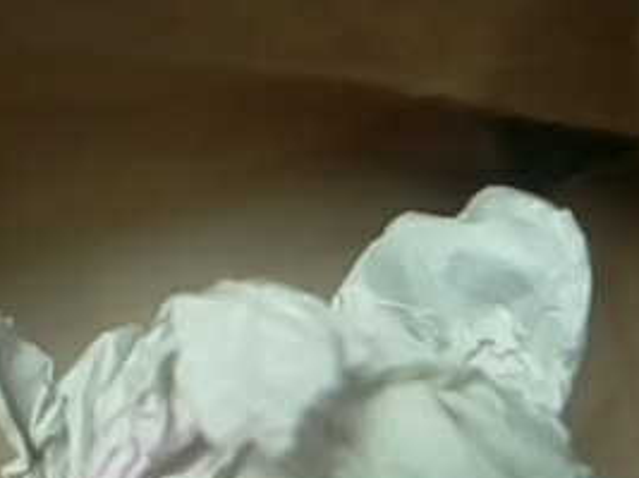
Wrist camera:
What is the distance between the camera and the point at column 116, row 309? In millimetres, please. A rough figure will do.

147 mm

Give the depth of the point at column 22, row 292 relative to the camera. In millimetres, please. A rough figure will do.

143 mm

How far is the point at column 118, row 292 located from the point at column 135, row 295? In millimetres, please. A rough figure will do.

3 mm

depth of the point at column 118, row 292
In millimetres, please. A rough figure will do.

148 mm

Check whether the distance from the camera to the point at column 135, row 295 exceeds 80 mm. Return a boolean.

true

